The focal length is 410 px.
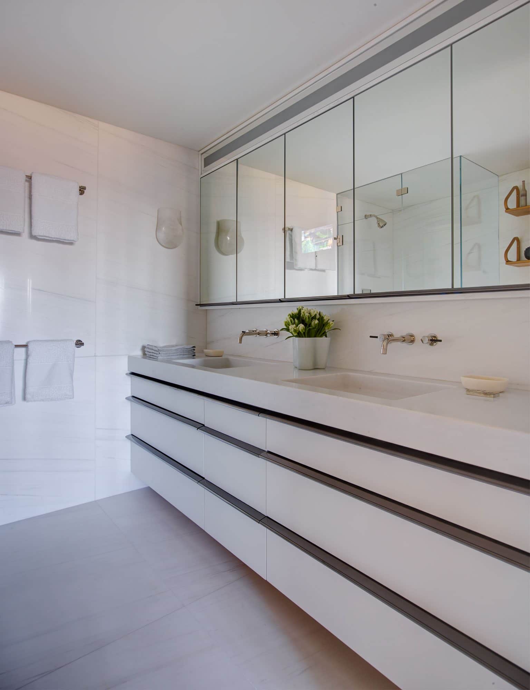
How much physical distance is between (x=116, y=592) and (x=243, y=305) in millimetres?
1575

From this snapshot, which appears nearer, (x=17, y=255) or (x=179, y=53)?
(x=179, y=53)

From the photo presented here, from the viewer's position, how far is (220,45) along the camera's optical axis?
1.78 meters

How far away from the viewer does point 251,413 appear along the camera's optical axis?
61.4 inches

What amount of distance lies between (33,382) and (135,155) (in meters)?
1.52

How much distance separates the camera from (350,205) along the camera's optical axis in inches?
71.2

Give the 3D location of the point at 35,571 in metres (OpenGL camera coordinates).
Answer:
(-1.00, -0.99, -1.80)

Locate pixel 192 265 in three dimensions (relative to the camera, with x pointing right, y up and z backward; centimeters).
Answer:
(-52, 56, -292)

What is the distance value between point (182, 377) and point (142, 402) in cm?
57

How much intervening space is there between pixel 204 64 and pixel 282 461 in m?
1.81

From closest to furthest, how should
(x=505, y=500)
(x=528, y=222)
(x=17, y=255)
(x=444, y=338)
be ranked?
(x=505, y=500), (x=528, y=222), (x=444, y=338), (x=17, y=255)

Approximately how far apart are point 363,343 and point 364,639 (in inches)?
45.3

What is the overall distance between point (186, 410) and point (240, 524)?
61cm

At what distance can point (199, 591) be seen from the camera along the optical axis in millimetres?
1668

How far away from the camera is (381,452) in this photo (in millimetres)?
1104

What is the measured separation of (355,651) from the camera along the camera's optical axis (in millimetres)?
1175

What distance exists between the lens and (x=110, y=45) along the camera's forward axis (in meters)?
1.79

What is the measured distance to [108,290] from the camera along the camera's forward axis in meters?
2.53

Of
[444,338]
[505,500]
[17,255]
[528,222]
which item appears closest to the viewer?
[505,500]

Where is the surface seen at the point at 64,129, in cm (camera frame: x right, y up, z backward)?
(-114, 123, -234)

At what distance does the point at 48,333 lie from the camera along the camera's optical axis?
2309 mm

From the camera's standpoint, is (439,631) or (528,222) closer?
(439,631)

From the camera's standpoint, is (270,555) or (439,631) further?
(270,555)
